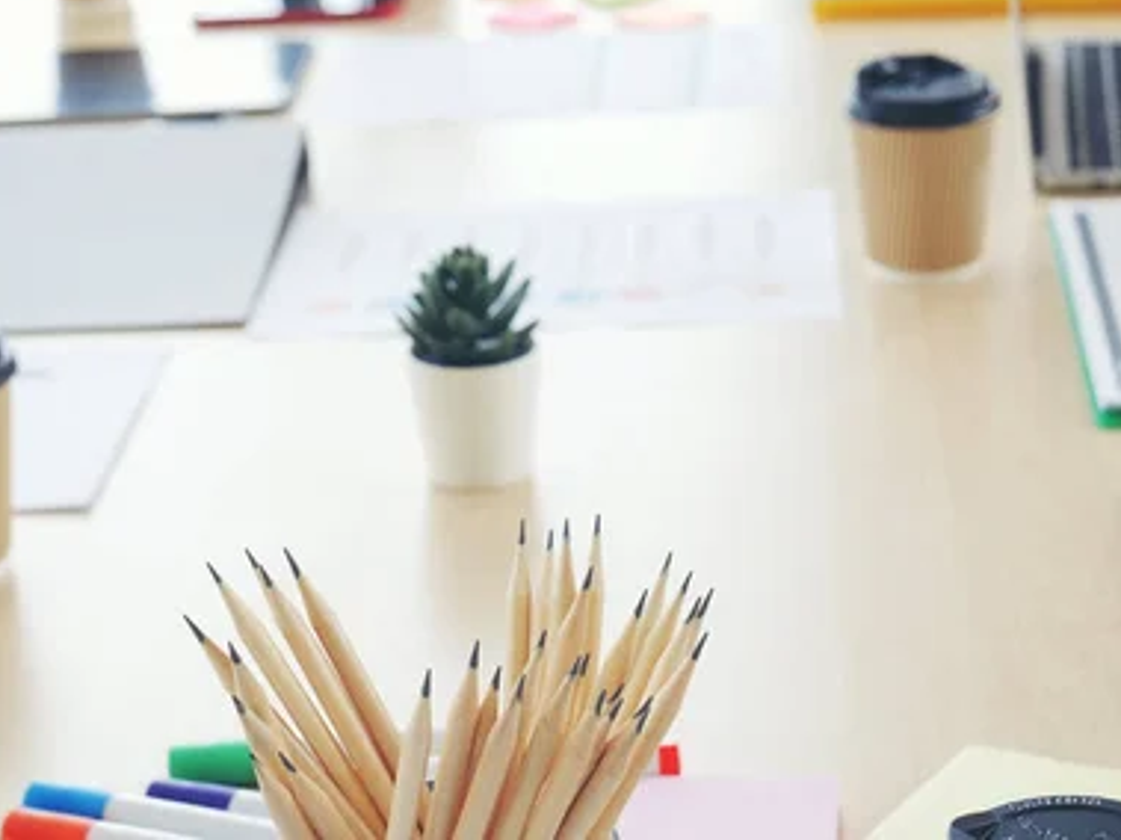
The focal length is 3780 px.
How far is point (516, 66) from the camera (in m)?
2.28
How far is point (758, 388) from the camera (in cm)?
181.4
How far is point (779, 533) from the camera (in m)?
1.68
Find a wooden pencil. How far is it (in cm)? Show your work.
Location: (329, 693)
Edges: (249, 551), (388, 814)
Size in the image = √((388 - 249)² + (814 - 551)²) = 297 px
Real size ≈ 10.4 cm
Depth = focal length × real size / size in the image = 3780 × 10.4 / 297 = 132.4 cm
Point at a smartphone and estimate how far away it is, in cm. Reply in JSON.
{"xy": [306, 10], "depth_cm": 240.0}
